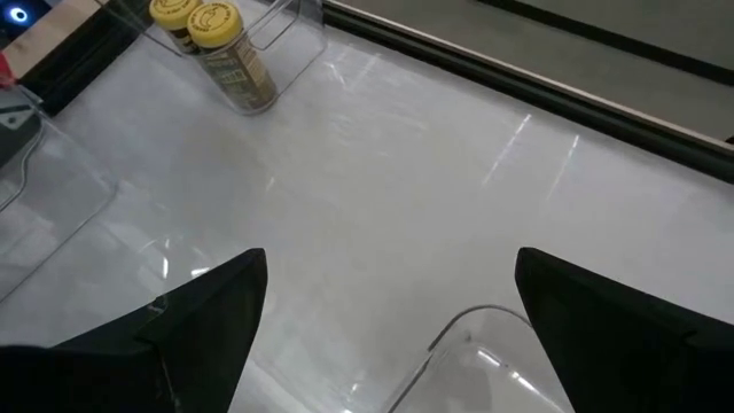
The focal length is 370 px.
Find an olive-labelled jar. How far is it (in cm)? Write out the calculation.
Location: (227, 57)
Edges: (205, 70), (252, 47)
Apparent size = √((252 - 205)² + (70 - 47)²) = 52 px
True size ≈ 5.5 cm
Distance = focal length × true size / apparent size = 370 × 5.5 / 52 = 39.1 cm
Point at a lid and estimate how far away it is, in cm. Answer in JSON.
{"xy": [215, 21], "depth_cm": 33.7}
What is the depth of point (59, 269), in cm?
39.0
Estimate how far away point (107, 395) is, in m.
0.048
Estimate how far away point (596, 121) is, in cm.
36.2
